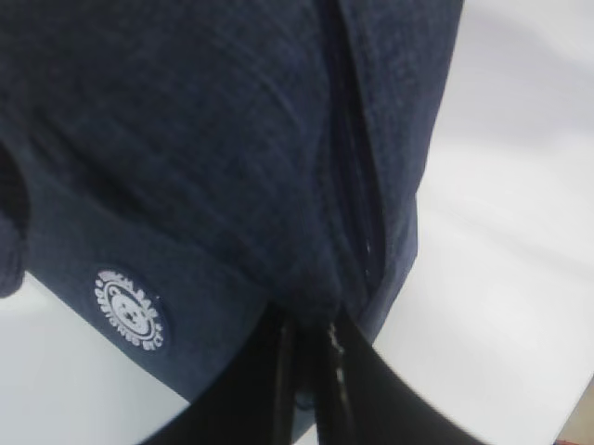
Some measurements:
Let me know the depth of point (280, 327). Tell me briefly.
The range from the camera to point (280, 327) is 96 mm.
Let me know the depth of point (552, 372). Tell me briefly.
The range from the camera to point (552, 372) is 236 mm.
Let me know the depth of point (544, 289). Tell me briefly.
The range from the camera to point (544, 289) is 255 mm.
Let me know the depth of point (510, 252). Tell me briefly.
The range from the camera to point (510, 252) is 264 mm.
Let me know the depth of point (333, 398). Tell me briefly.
The range from the camera to point (333, 398) is 73 mm.
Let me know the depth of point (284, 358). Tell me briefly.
The range from the camera to point (284, 358) is 86 mm.
